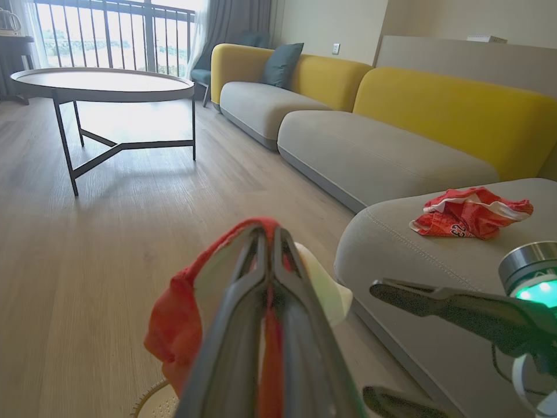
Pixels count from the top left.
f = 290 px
* **far object point <299, 80> vs point <101, 315>:** point <299, 80>
* **far object point <260, 162> vs the round coffee table located at <101, 84>:** point <260, 162>
* **far object point <111, 266> vs point <351, 162>:** point <351, 162>
* **far object point <253, 161> vs point <385, 172>:** point <253, 161>
* **Euclidean distance the round coffee table located at <101, 84> to point <101, 315> (feet):** 3.0
